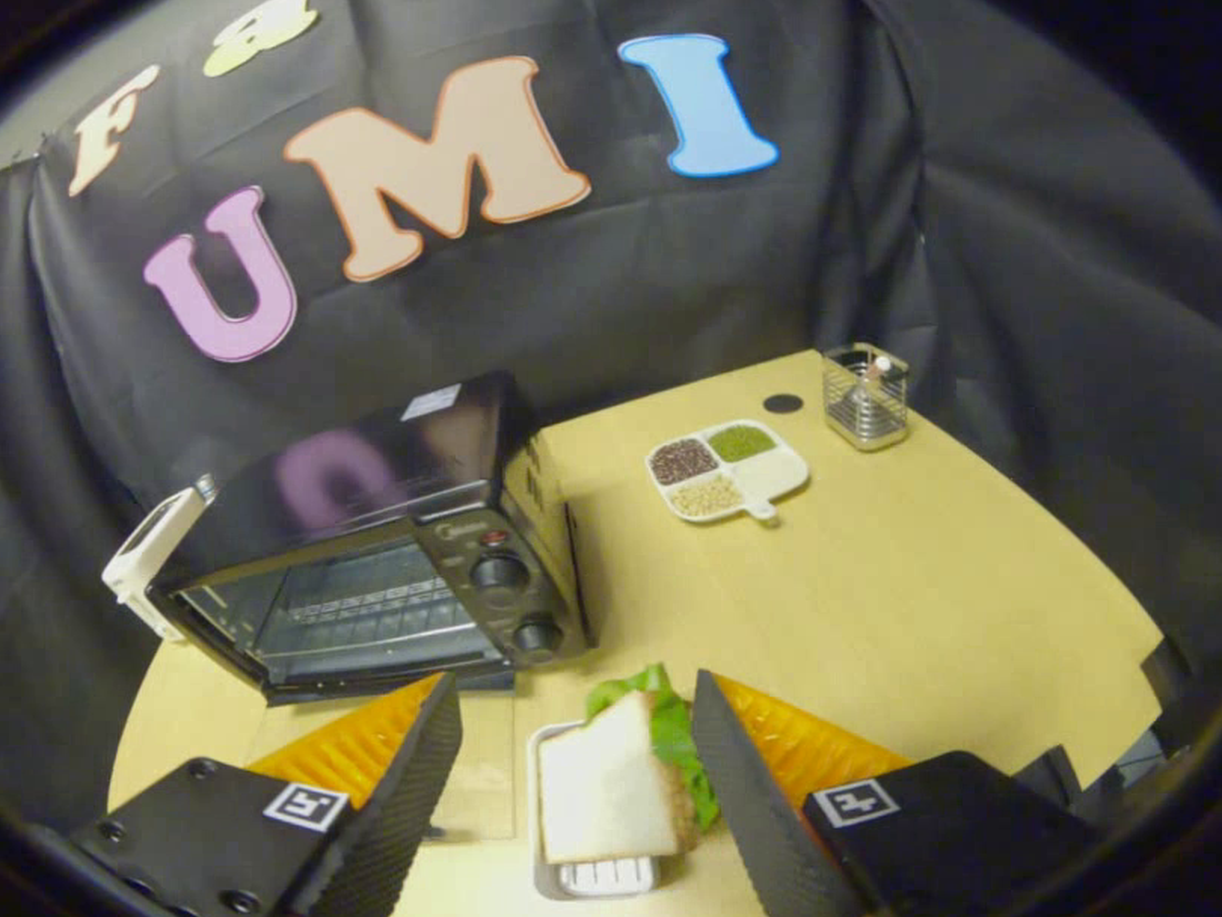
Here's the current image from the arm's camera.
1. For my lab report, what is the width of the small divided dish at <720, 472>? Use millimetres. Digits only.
169
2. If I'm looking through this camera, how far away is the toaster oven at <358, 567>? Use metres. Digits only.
0.482
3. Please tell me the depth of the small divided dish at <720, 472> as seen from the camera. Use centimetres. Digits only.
50.0
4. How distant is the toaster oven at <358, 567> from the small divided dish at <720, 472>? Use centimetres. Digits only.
40.0
